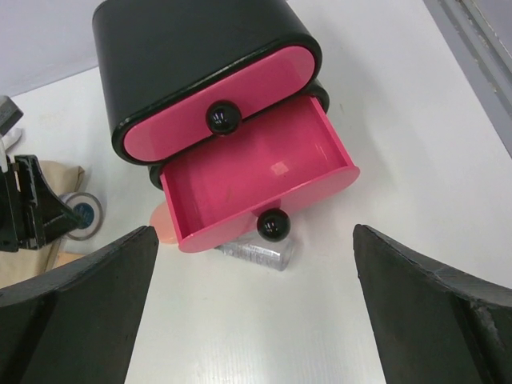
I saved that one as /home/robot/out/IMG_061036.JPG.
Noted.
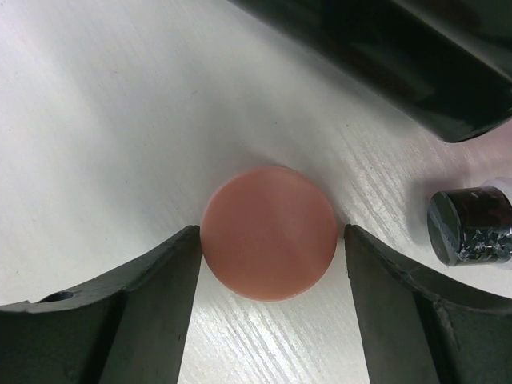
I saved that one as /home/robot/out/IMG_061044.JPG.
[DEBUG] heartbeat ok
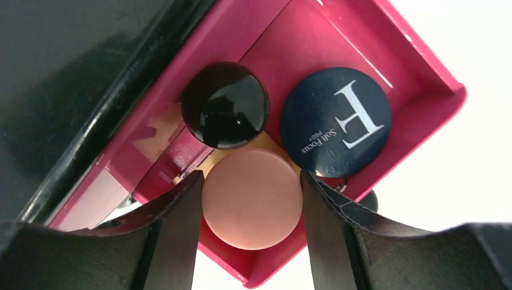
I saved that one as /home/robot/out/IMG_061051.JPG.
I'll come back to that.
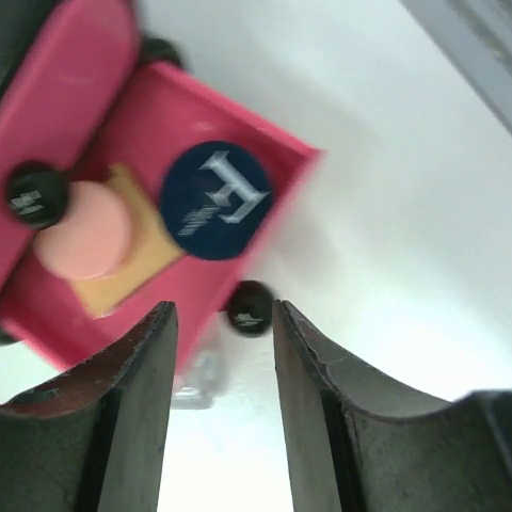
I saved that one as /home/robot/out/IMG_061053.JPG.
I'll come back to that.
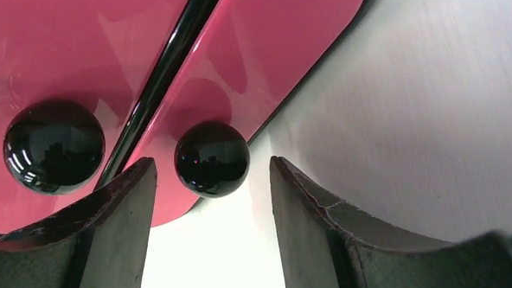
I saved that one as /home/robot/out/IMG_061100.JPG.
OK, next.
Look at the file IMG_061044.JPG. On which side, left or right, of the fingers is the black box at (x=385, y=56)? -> right
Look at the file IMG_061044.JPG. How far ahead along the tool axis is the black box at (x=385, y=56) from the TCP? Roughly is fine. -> 13 mm
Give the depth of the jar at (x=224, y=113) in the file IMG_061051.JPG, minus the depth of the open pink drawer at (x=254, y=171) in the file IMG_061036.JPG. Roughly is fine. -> -275 mm
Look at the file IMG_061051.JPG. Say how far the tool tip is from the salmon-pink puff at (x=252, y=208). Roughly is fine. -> 23 mm
